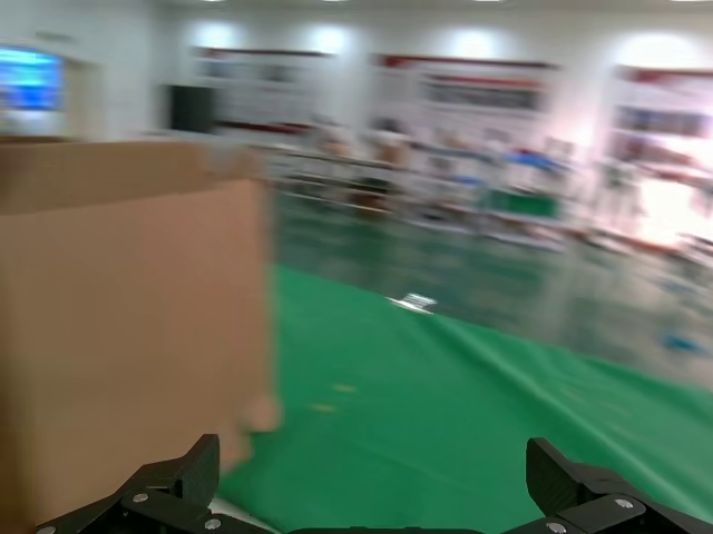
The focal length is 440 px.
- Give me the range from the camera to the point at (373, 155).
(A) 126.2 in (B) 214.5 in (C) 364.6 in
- B
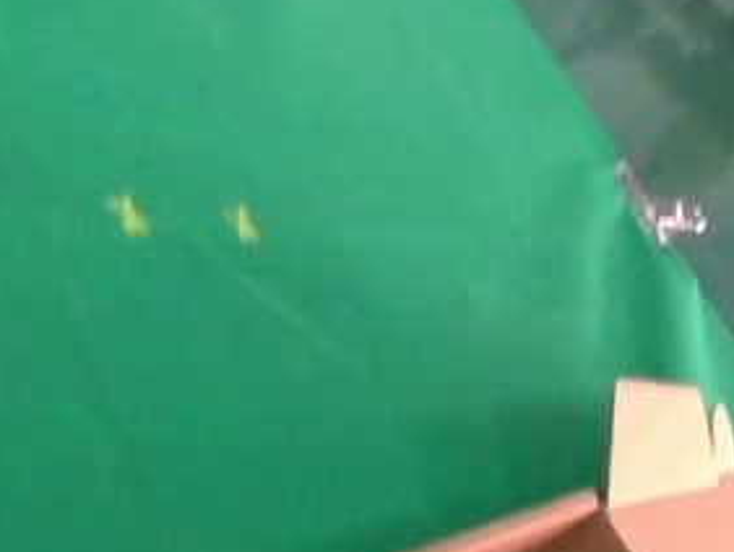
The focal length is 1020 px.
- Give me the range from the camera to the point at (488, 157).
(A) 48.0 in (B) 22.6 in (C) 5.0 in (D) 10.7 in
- B
